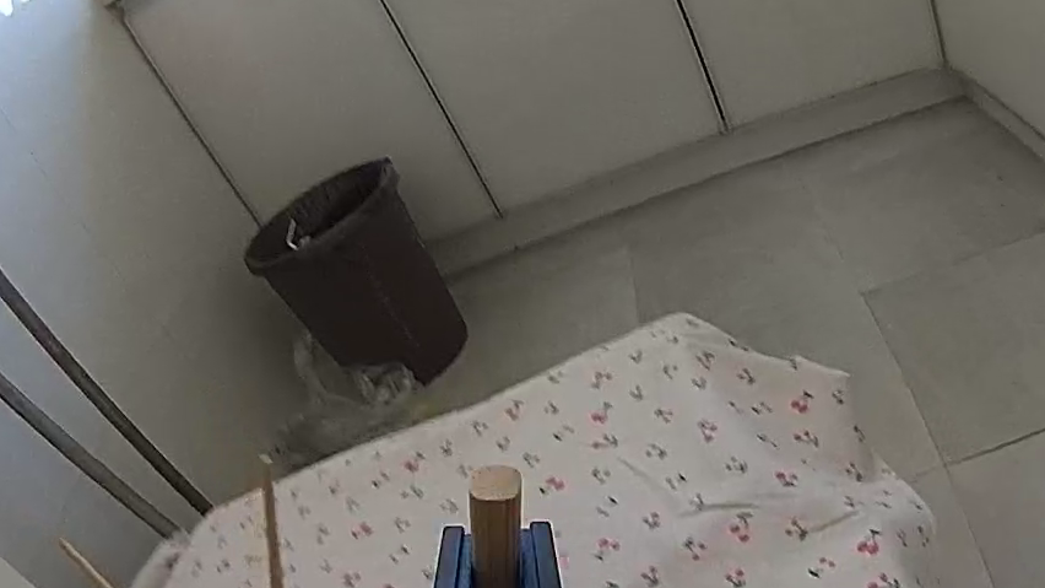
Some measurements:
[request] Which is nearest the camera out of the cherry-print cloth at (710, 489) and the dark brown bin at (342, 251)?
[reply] cherry-print cloth
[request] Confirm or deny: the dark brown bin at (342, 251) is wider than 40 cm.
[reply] No
